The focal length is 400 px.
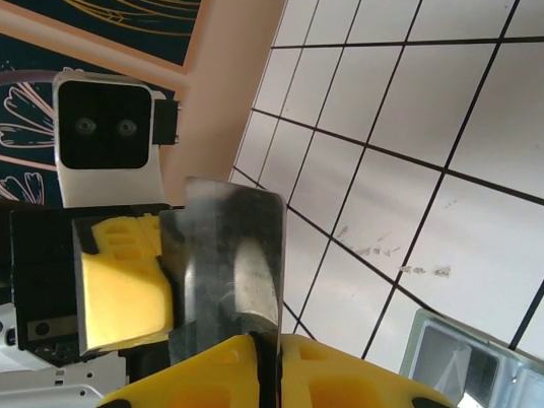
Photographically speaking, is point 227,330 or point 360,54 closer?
point 227,330

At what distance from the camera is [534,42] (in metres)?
0.275

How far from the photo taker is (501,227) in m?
0.267

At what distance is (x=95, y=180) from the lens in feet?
0.634

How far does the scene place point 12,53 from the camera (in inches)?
22.42

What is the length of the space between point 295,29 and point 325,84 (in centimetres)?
14.6

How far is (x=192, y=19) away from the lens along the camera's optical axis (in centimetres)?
64.9

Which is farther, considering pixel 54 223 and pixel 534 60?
pixel 534 60

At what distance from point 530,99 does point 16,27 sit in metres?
0.639

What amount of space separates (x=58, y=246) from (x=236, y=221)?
0.433 ft

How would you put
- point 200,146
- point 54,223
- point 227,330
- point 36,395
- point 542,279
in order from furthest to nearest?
point 200,146 → point 36,395 → point 542,279 → point 54,223 → point 227,330

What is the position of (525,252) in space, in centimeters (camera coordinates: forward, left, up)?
(25.1, -15.7, -3.0)

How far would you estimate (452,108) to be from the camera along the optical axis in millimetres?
320

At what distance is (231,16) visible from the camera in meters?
0.668

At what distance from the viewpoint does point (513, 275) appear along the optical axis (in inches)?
10.02

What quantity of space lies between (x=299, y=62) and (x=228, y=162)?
0.827 feet

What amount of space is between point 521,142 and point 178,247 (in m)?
0.248

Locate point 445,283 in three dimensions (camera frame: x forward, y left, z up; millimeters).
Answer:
(295, -126, -58)

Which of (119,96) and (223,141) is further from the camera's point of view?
(223,141)

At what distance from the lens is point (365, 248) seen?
0.371 metres

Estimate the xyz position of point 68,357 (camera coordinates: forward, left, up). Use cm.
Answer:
(19.2, 10.0, -7.6)

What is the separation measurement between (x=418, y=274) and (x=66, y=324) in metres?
0.249

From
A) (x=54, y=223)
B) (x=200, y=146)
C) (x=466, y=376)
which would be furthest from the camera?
(x=200, y=146)
